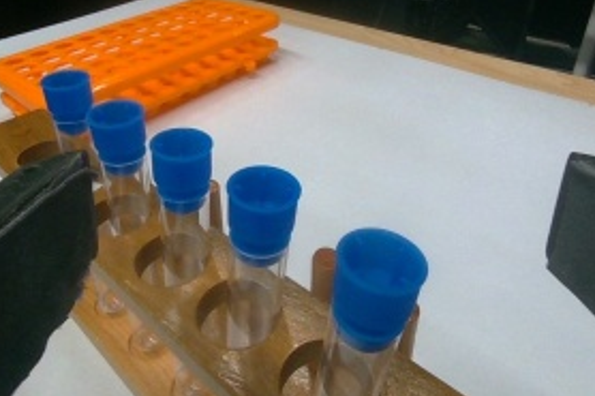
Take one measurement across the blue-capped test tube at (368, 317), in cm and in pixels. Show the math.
True span ≈ 1.3 cm
Edges: (332, 311), (404, 323)
Apparent span = √((404 − 332)² + (323 − 311)²) = 73 px
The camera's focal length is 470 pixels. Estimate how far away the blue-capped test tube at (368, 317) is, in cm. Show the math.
Distance = focal length × true span ÷ apparent span = 470 × 1.3 ÷ 73 = 8.4 cm
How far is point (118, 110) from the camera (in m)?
0.139
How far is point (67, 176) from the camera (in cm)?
7.6
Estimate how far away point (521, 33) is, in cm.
161.1
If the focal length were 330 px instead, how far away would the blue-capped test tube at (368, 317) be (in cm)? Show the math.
Distance = focal length × true span ÷ apparent span = 330 × 1.3 ÷ 73 = 5.9 cm
